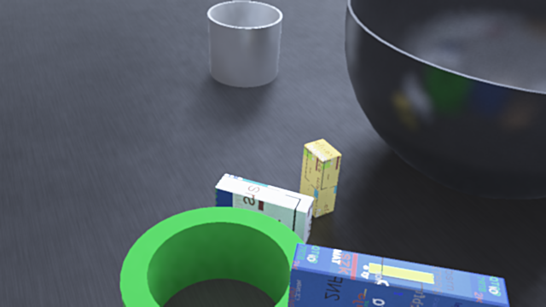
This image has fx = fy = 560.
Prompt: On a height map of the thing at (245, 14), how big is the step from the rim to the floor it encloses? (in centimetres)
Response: 6.1 cm

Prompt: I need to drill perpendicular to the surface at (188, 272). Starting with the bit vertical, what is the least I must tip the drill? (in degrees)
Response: 90 deg

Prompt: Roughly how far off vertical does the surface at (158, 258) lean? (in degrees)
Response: 0 deg

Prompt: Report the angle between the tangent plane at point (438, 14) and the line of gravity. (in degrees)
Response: 13 deg

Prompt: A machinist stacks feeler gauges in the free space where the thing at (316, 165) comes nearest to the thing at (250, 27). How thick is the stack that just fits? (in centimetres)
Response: 17.9 cm

